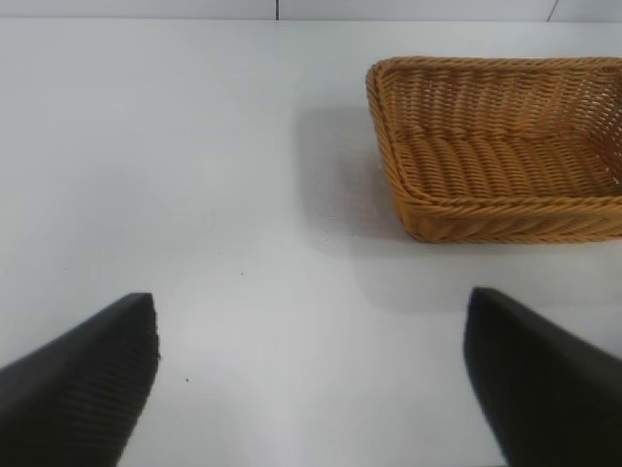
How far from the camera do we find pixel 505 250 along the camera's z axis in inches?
17.94

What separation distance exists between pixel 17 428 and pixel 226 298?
1.118ft

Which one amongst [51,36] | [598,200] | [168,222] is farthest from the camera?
[51,36]

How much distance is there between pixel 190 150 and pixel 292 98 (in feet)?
0.44

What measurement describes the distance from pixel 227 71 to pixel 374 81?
0.681ft

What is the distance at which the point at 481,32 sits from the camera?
68.5 centimetres

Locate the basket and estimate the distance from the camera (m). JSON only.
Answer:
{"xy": [428, 205], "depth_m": 0.372}

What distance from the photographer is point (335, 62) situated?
0.62 m

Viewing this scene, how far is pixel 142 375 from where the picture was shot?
0.11 m

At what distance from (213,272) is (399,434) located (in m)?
0.19

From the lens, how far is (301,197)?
479 millimetres

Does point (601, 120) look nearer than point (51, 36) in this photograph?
Yes

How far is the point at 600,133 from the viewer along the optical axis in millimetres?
522

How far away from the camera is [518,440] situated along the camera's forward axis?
9.9 centimetres

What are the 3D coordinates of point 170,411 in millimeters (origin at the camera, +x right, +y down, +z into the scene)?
(-101, 132, 348)

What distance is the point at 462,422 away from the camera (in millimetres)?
359

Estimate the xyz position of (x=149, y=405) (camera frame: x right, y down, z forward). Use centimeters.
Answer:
(-11.6, 12.8, 34.9)

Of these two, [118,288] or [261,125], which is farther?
[261,125]
